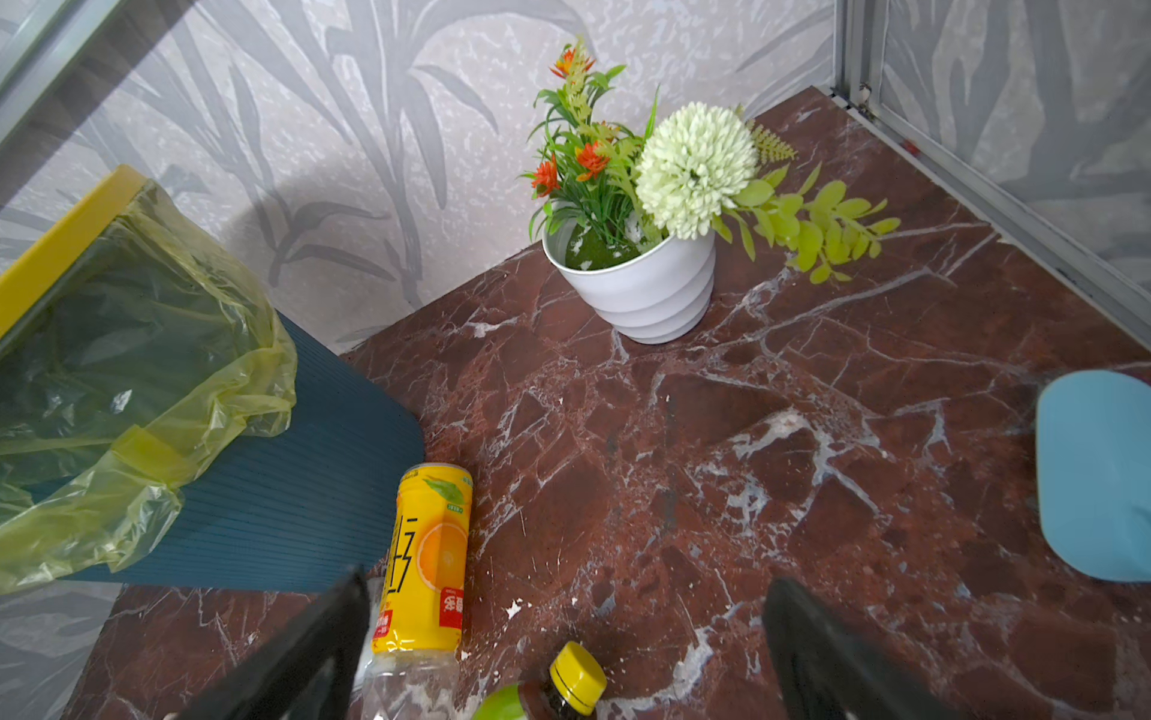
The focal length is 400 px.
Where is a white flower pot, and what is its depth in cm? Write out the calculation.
Position in the image: (649, 296)
Endpoints: (573, 286), (712, 287)
Apparent span = √((712 − 573)² + (287 − 286)²) = 139 px
Real span ≈ 11.1 cm
Distance = focal length × real span / apparent span = 400 × 11.1 / 139 = 31.9 cm
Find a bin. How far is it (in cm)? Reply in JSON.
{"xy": [285, 513], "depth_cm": 31.1}
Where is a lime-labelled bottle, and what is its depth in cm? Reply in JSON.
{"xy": [561, 698], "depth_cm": 22.6}
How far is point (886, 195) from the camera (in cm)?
32.9
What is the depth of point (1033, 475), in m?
0.21
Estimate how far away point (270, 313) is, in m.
0.31
